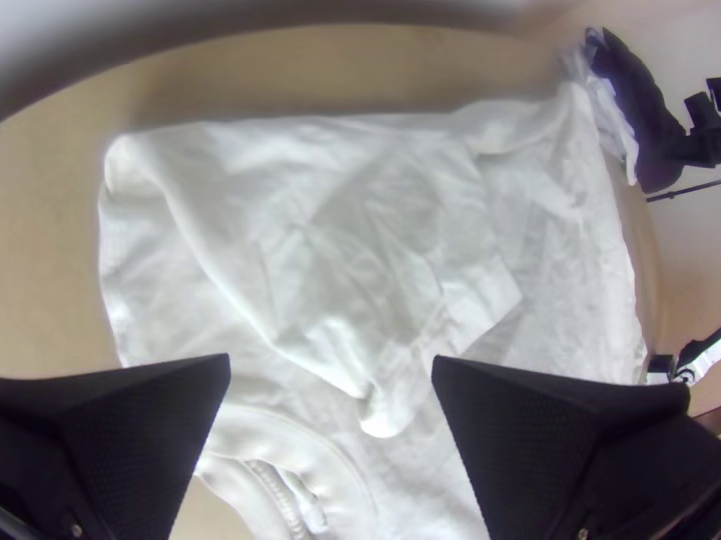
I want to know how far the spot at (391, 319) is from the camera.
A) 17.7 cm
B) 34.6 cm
A
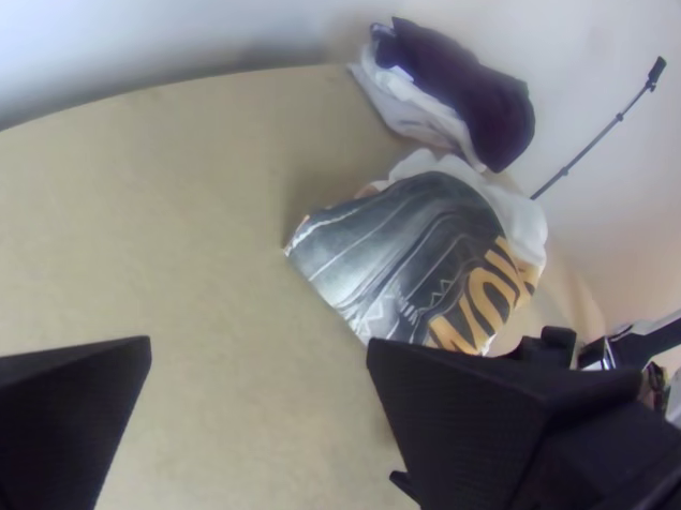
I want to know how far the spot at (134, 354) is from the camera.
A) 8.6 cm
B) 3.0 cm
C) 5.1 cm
A
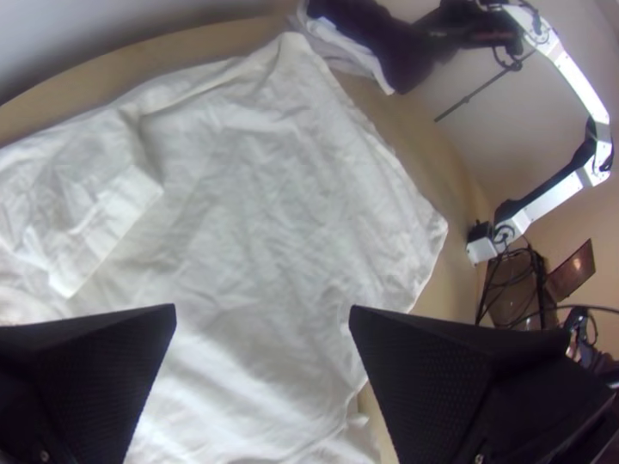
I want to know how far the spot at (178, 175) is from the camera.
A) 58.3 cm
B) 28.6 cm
B
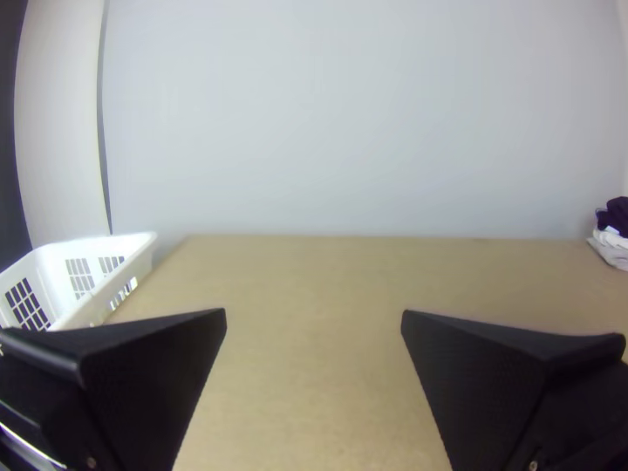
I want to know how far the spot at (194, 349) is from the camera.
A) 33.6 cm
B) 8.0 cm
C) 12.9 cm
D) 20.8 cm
B
